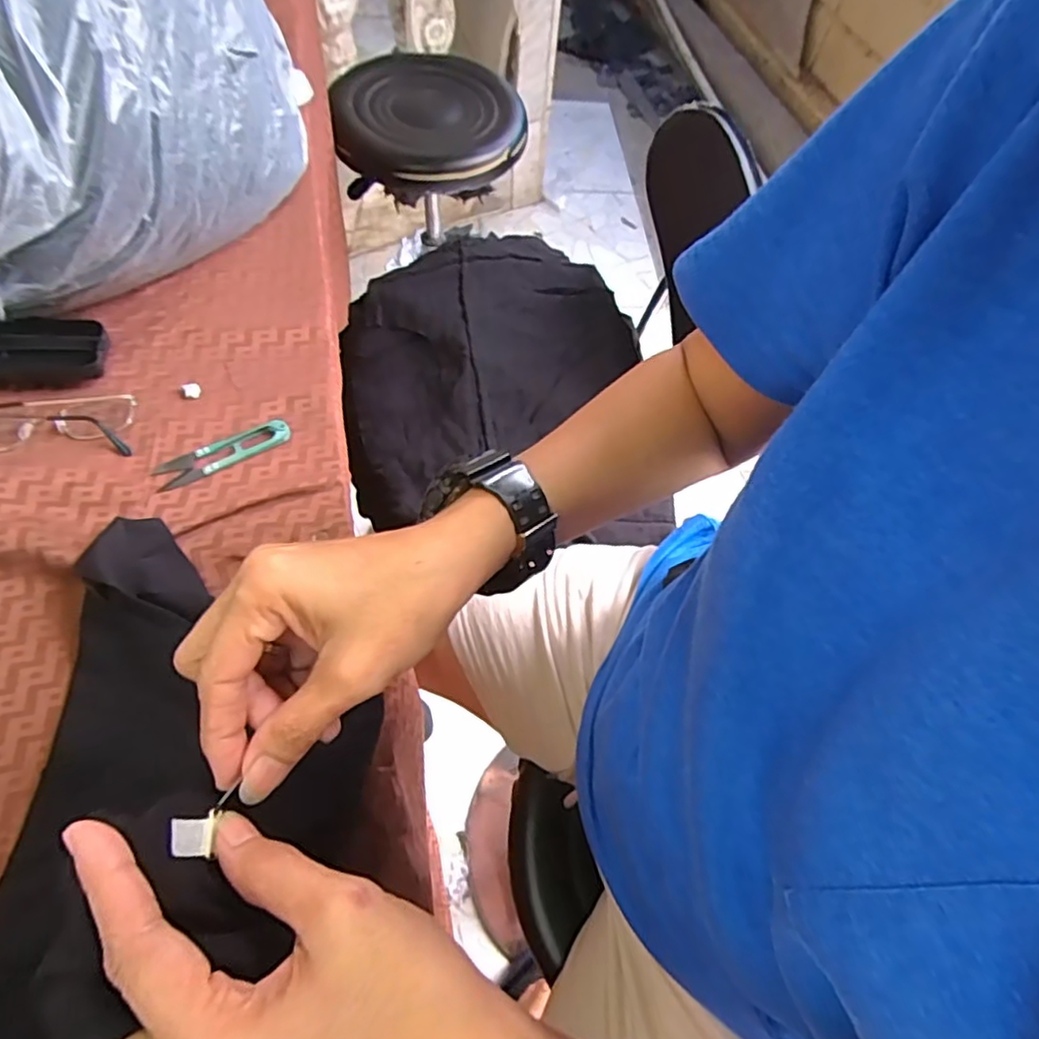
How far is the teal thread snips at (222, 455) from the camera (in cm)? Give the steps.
Edge pixels: (156, 476), (287, 424)
Actual size ≈ 10.7 cm
Apparent size = √((287 − 156)² + (476 − 424)²) = 141 px
Focal length ≈ 620 px
Distance from the camera = focal length × actual size ÷ apparent size = 620 × 10.7 ÷ 141 = 47.0 cm
